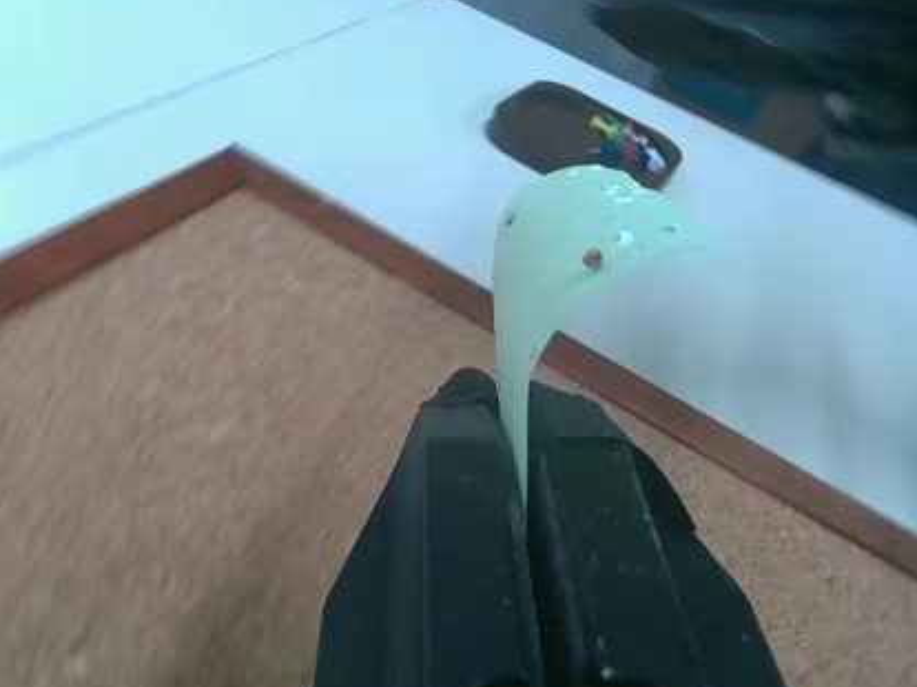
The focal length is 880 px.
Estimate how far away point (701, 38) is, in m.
0.18
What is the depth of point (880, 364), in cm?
37.6
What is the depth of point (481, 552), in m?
0.06
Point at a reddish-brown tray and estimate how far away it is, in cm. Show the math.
Pixel: (583, 136)
Opposite edges: (501, 102), (663, 184)
Size in pixels = sqrt((663 - 501)^2 + (184 - 102)^2) = 182 px
Physical size: about 9.1 cm
Depth = focal length * physical size / size in pixels = 880 * 9.1 / 182 = 44.0 cm
